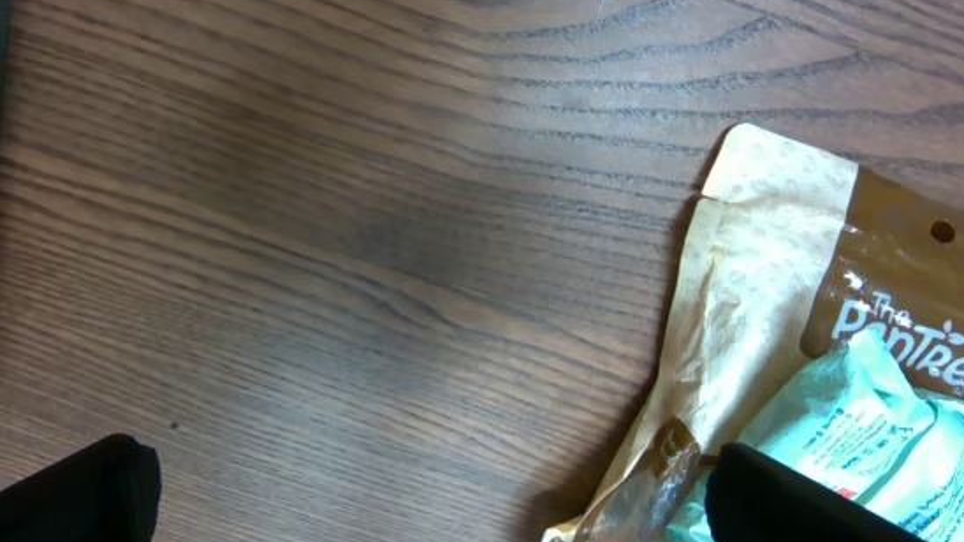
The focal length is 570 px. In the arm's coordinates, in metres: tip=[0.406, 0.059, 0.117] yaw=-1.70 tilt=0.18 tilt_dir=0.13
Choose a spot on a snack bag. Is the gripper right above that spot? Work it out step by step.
Snack bag: at (827, 256)
Going straight down, the gripper lands at: (437, 266)
Error right in the picture: about 0.131 m
Error up in the picture: about 0.011 m
Picture right, in the arm's axes = (cos(yaw), sin(yaw)) = (cos(-1.70), sin(-1.70)) = (-0.129, -0.992)
Picture up, in the arm's axes = (-sin(yaw), cos(yaw)) = (0.992, -0.129)
Move = error right * picture right + error up * picture up = 0.131 * (-0.129, -0.992) + 0.011 * (0.992, -0.129) = (-0.006, -0.131) m
New position = tip + move = (0.406, 0.059) + (-0.006, -0.131) = (0.400, -0.072) m
Distance to move = sqrt((-0.006)^2 + (-0.131)^2) = 0.131 m
Lined up (within 0.02 m)? 0.131 >= 0.02, so no
